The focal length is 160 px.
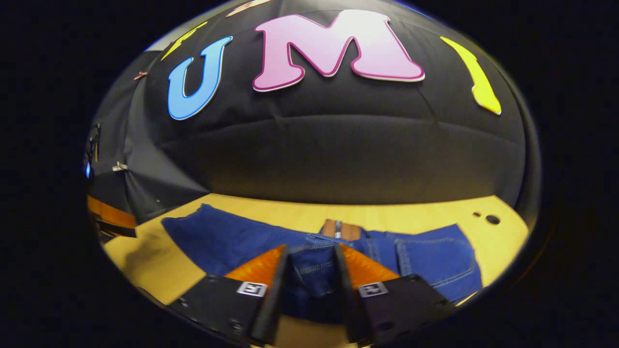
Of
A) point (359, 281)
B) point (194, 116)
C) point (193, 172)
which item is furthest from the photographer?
point (193, 172)

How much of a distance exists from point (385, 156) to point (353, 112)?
11.9cm

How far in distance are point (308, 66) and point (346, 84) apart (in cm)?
8.8

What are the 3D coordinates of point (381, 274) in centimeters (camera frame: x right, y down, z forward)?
(4.7, 7.3, 7.6)

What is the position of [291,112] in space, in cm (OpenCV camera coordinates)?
(-3.9, -15.1, 28.9)

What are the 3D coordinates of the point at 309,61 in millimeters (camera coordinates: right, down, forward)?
(-2, -262, 225)

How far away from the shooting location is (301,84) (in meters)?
0.253

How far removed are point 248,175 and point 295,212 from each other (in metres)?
0.177

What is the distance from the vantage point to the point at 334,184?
0.364 m

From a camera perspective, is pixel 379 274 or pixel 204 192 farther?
pixel 204 192

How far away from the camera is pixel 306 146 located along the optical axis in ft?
1.064

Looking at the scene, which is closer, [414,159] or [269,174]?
[414,159]

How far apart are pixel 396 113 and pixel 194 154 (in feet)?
1.977

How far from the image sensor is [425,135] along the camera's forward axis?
242 mm

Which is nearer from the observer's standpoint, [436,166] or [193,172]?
[436,166]

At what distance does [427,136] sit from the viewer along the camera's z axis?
242 mm

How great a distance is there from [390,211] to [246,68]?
1.698 feet

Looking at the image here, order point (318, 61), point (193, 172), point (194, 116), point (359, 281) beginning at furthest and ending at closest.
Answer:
point (193, 172) > point (194, 116) > point (318, 61) > point (359, 281)

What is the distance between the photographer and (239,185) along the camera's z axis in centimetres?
45.1

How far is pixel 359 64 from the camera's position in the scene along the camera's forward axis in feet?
0.684

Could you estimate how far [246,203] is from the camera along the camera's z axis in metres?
0.445

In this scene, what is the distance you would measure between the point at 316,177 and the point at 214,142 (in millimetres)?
312

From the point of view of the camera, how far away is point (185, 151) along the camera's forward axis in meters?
0.429
